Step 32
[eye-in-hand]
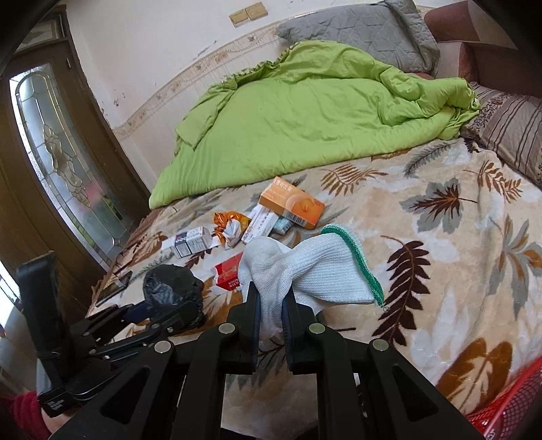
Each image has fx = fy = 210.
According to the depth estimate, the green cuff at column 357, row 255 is 12 cm from the camera.
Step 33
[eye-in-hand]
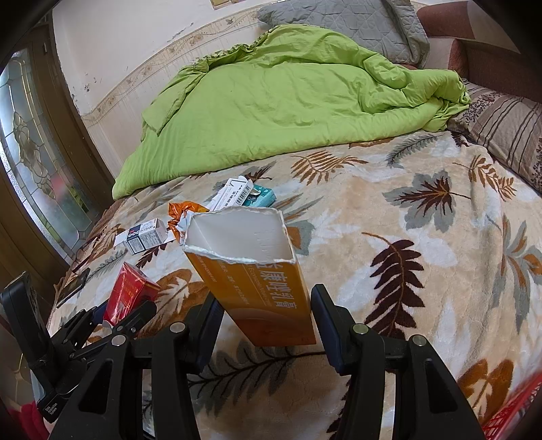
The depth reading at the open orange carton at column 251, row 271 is 8 cm.
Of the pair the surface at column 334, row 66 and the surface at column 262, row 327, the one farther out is the surface at column 334, row 66.
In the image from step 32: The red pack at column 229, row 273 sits 31 cm from the camera.
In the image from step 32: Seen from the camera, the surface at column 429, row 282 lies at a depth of 18 cm.
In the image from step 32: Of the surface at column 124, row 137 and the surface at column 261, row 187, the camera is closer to the surface at column 261, row 187.
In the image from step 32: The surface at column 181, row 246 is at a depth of 41 cm.
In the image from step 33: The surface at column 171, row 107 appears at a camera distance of 55 cm.
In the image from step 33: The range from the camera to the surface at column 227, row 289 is 9 cm.
